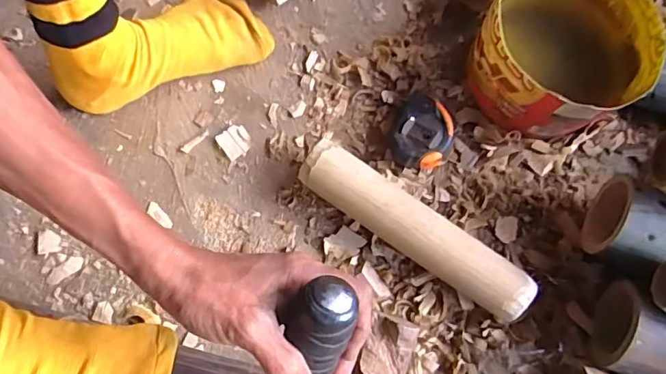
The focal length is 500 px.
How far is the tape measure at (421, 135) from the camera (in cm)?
50.2
